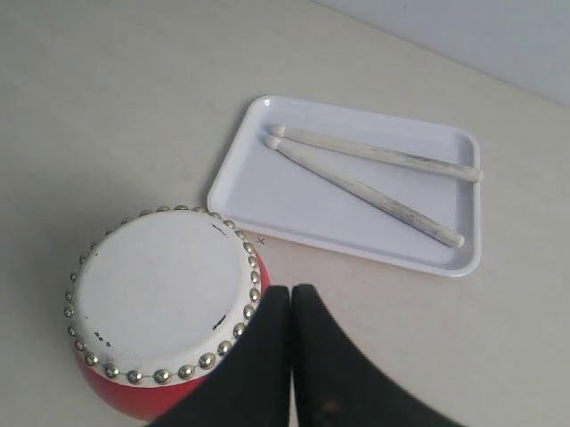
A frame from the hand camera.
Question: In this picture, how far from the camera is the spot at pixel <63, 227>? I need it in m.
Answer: ~0.427 m

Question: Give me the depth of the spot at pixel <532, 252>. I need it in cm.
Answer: ~41.4 cm

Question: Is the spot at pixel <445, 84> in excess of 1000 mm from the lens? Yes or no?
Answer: No

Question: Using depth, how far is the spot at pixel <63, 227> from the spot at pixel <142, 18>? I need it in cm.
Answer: ~36.8 cm

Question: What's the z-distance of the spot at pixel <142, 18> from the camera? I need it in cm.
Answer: ~65.1 cm

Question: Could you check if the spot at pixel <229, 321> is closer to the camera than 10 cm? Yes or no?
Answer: No

